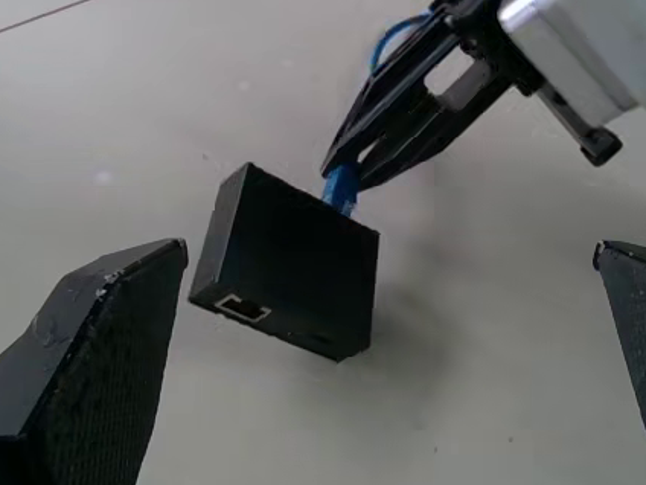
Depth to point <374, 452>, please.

181 mm

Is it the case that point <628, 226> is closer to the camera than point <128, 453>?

nope

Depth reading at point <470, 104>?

201 mm

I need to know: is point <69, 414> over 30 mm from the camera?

yep

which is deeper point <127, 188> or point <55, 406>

point <127, 188>

